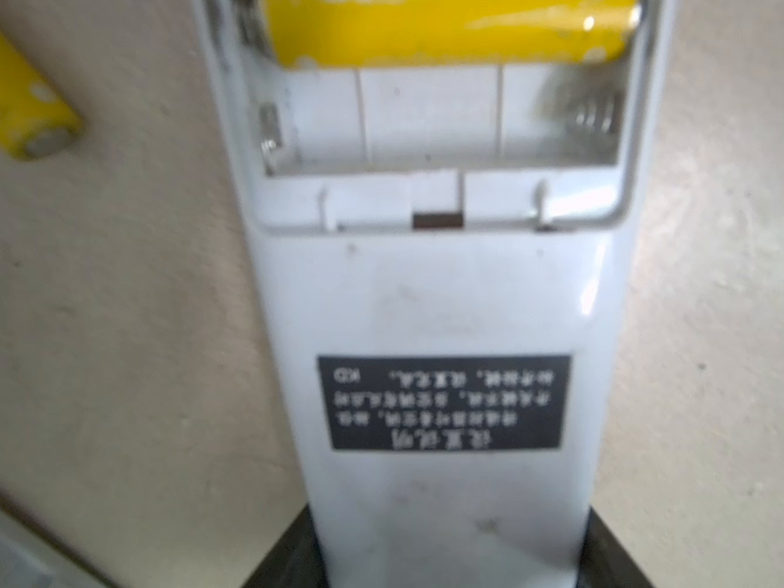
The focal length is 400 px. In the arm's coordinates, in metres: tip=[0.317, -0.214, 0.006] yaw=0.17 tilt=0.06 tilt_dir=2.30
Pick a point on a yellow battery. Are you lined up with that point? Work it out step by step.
Yellow battery: pixel (44, 131)
Going straight down, the gripper lands at: (444, 523)
Error right in the image ≈ -0.057 m
Error up in the image ≈ 0.081 m
Image right, in the arm's axes = (cos(yaw), sin(yaw)) = (cos(0.17), sin(0.17)) = (0.986, 0.169)
Image up, in the arm's axes = (-sin(yaw), cos(yaw)) = (-0.169, 0.986)
Move = error right × image right + error up × image up = -0.057 × (0.986, 0.169) + 0.081 × (-0.169, 0.986) = (-0.070, 0.070) m
Goal = tip + move = (0.317, -0.214) + (-0.070, 0.070) = (0.247, -0.144) m
Distance to move = √((-0.070)² + 0.070²) = 0.099 m
Lined up (within 0.02 m)? 0.099 ≥ 0.02, so no
